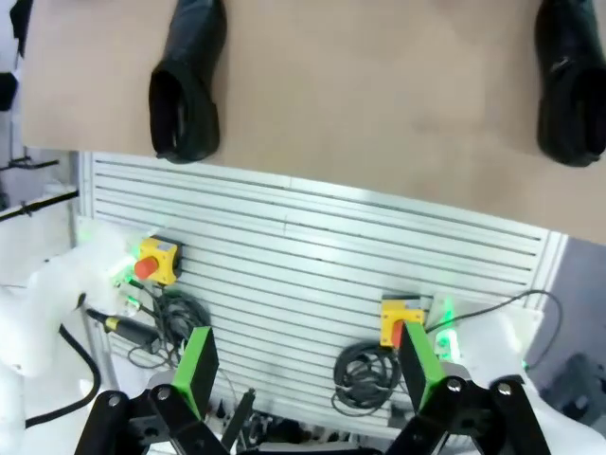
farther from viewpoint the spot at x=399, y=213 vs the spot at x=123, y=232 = spot at x=123, y=232
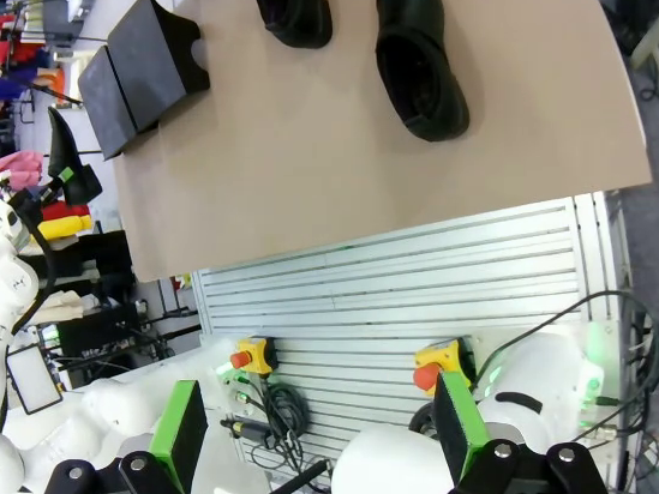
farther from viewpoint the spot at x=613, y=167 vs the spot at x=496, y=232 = spot at x=496, y=232
